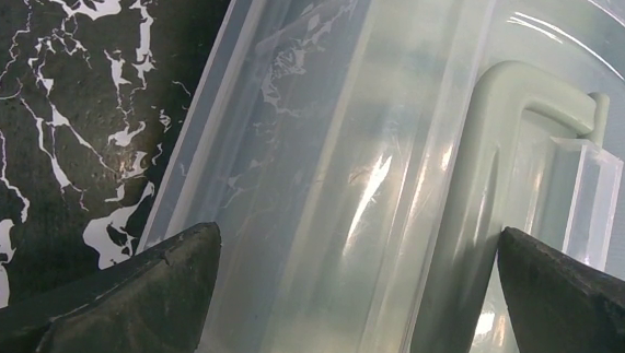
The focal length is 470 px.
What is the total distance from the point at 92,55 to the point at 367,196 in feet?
0.76

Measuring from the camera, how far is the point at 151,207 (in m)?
0.30

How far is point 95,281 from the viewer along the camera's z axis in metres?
0.10

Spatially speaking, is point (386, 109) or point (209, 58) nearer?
point (386, 109)

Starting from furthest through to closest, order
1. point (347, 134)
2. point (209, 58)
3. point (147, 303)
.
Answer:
1. point (209, 58)
2. point (347, 134)
3. point (147, 303)

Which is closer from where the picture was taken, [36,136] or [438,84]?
[438,84]

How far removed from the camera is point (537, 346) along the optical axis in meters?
0.11

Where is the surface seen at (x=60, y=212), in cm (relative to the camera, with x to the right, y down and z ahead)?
(-14.1, 2.0, 28.2)

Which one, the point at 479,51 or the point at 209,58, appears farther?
the point at 209,58

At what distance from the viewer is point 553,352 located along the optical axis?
3.96 inches

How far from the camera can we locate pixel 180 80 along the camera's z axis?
31.0cm

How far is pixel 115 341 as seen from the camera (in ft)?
0.30

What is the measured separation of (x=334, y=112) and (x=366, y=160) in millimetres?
16

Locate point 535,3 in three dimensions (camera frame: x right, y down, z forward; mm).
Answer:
(76, -59, 154)

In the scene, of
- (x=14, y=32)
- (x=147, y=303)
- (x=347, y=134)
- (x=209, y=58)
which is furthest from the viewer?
(x=209, y=58)

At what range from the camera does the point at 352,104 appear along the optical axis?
0.13m

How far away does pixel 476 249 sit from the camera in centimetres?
13.3

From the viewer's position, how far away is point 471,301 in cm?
13.2

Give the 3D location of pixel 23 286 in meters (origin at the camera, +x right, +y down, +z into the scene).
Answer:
(-0.156, 0.060, 0.273)

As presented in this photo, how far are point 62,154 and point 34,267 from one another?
2.51 inches

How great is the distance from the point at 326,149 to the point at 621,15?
0.13 m

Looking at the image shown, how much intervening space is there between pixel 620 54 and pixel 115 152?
267mm

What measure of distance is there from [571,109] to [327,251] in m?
0.10
